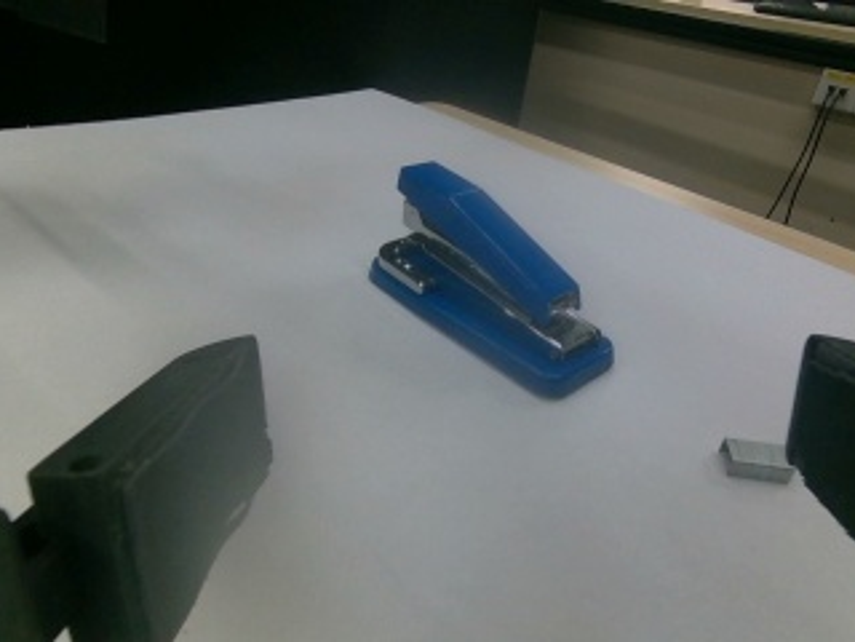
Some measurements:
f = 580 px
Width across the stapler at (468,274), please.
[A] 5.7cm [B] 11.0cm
A
